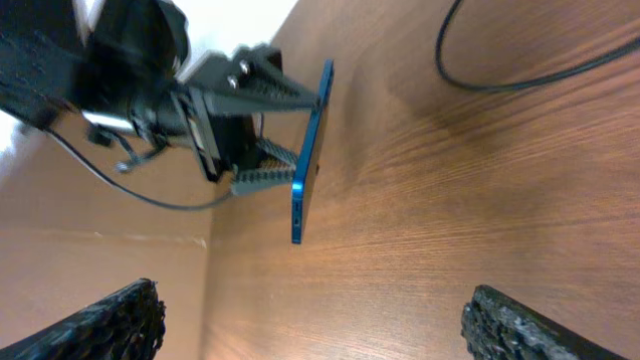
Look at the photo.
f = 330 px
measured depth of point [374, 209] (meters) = 0.332
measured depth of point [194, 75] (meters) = 0.227
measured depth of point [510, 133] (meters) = 0.221
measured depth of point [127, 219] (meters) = 0.858
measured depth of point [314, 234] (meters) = 0.427
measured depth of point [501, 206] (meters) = 0.220
